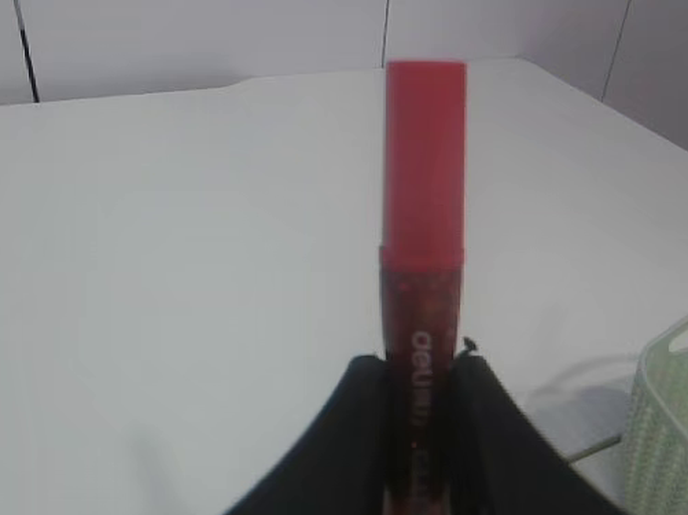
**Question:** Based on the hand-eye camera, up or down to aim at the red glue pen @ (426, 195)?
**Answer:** up

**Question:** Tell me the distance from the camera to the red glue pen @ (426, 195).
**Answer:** 4 inches

